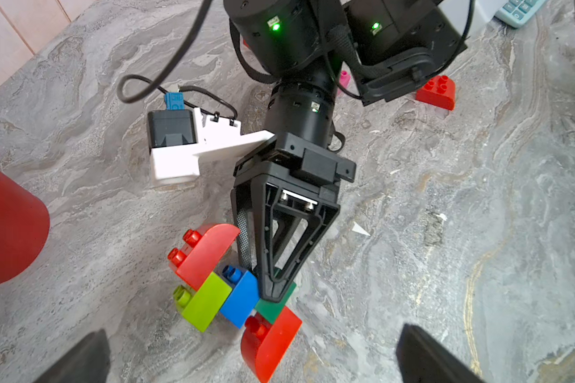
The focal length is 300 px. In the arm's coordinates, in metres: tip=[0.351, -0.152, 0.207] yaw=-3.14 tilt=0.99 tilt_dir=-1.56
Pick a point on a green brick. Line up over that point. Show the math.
Green brick: pixel (273, 309)
Spot straight below the gripper: (256, 349)
Error right in the picture: about 0.012 m
Error up in the picture: about 0.024 m
Picture right, in the arm's axes = (cos(yaw), sin(yaw)) = (cos(-3.14), sin(-3.14)) = (-1.000, -0.002)
Picture up, in the arm's axes = (-sin(yaw), cos(yaw)) = (0.002, -1.000)
Move = error right * picture right + error up * picture up = 0.012 * (-1.000, -0.002) + 0.024 * (0.002, -1.000) = (-0.012, -0.024) m
Goal = tip + move = (0.351, -0.152) + (-0.012, -0.024) = (0.339, -0.176) m
Distance to move = sqrt((-0.012)^2 + (-0.024)^2) = 0.027 m
Already lined up (within 0.02 m)? 0.027 >= 0.02, so no
